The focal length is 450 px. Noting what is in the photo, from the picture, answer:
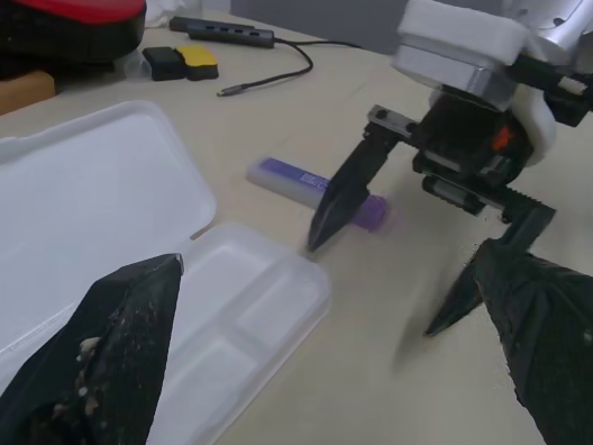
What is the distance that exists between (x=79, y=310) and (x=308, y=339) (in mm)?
167

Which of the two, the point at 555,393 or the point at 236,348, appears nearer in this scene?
the point at 555,393

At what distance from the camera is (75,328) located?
0.066 meters

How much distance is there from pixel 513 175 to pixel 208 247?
17.6cm

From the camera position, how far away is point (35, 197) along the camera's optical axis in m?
0.220

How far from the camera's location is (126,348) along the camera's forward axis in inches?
2.69

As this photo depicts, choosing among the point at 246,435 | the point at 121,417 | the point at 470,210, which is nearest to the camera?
the point at 121,417

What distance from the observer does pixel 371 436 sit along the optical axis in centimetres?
18.8

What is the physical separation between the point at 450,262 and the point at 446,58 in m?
0.147

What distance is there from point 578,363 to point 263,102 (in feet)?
1.410

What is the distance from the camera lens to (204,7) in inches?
32.48

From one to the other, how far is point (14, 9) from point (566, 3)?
0.401 m

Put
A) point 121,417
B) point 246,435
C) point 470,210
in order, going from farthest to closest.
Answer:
point 470,210 > point 246,435 > point 121,417

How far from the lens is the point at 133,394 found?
70 millimetres

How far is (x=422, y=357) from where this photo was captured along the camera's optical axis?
0.726 feet

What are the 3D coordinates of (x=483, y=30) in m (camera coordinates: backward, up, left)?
(-0.159, 0.069, -0.067)

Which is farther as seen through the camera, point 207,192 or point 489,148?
point 207,192

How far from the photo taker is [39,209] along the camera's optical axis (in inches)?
8.70

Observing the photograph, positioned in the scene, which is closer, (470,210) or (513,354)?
(513,354)

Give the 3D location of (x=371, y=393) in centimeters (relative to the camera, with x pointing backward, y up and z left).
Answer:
(-20.4, -8.0, -3.5)

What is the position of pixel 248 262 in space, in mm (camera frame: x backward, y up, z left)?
(-264, -24, 28)

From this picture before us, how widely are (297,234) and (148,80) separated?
0.309 m

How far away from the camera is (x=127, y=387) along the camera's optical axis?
0.068 meters
